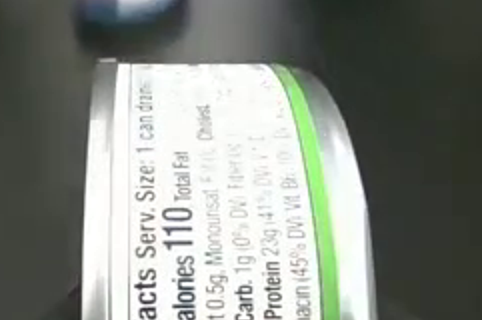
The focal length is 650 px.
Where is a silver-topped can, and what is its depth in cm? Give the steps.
Location: (229, 259)
Edge pixels: (85, 307), (375, 307)
Apparent size = 375 - 85 = 290 px
Actual size: about 3.3 cm
Distance = focal length * actual size / apparent size = 650 * 3.3 / 290 = 7.4 cm
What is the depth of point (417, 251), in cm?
30.1
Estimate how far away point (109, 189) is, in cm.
7.7
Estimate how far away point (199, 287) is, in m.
0.07
